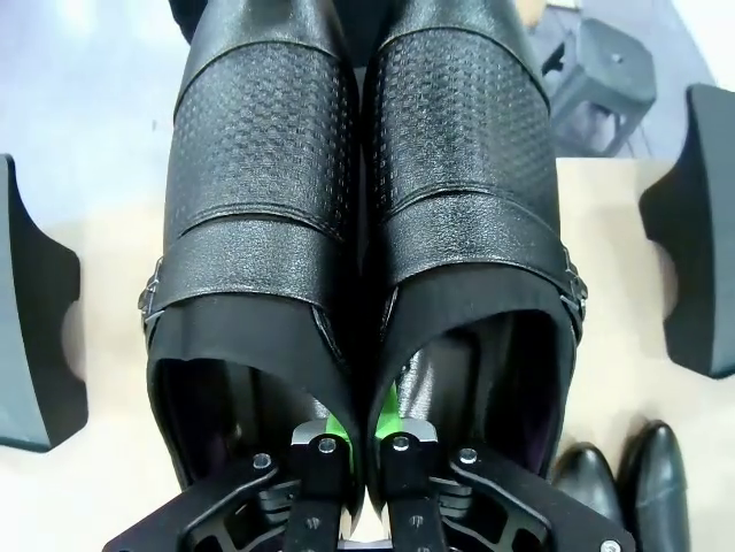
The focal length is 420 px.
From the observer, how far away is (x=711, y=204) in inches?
9.73

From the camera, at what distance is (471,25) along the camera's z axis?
132mm

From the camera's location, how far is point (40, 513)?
29.5 cm

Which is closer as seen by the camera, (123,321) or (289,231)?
(289,231)

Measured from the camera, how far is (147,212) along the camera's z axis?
0.346m

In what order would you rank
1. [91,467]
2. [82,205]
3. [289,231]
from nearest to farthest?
[289,231]
[91,467]
[82,205]

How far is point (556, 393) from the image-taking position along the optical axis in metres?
0.115

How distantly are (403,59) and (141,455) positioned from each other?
362mm

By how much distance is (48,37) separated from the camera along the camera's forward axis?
4.086 feet

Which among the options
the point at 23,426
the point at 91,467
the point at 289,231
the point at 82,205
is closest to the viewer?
the point at 289,231

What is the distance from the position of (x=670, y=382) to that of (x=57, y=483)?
614 mm

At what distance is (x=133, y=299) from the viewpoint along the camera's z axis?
33.3cm

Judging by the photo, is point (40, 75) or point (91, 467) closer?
point (91, 467)

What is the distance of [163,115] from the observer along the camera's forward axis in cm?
116.3

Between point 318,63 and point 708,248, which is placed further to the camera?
point 708,248

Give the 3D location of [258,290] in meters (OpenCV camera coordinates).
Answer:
(-0.027, 0.002, 0.103)

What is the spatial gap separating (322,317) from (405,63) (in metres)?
0.094

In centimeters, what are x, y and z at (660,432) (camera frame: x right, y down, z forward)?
(25.1, 12.8, 27.6)

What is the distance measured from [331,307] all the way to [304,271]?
0.039 ft

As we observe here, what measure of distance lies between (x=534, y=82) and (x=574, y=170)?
0.255 meters

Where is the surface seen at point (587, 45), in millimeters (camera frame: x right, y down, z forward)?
(532, -571, 791)

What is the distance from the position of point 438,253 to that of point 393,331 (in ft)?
0.078

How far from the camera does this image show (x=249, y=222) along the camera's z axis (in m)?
0.112
